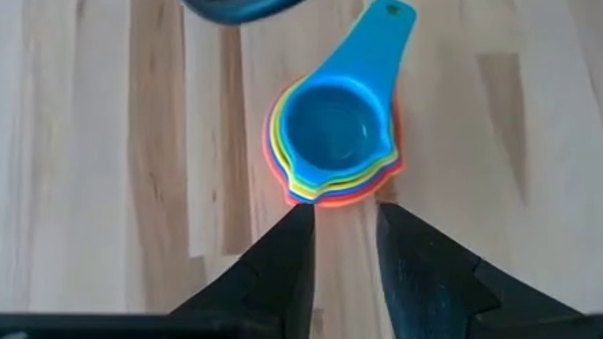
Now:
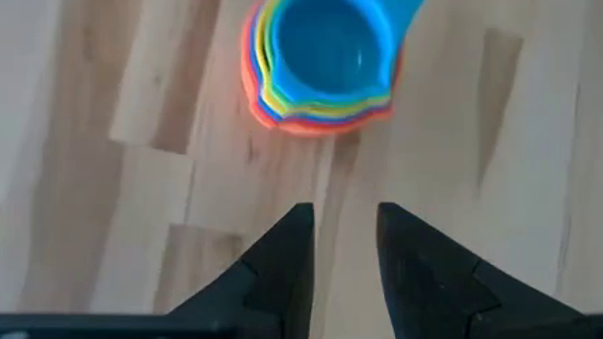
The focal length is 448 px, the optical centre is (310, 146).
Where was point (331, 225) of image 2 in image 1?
hidden
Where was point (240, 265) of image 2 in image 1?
on the gripper
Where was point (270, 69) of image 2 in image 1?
[290, 165]
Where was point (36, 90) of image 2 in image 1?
[126, 235]
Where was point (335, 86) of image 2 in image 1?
[348, 159]
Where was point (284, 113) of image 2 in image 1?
[313, 196]
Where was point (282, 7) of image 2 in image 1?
[285, 113]
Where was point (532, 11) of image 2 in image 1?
[517, 25]
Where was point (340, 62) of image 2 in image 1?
[348, 138]
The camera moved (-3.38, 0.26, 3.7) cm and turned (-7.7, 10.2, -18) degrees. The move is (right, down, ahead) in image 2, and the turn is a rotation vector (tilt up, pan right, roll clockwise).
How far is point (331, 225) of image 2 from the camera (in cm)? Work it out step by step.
Same point in image 1: hidden, so can't triangulate
Estimated depth ≈ 27.9 cm
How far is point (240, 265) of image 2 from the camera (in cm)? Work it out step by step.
Same point in image 1: it moves with the camera, so can't triangulate
Estimated depth ≈ 7.3 cm
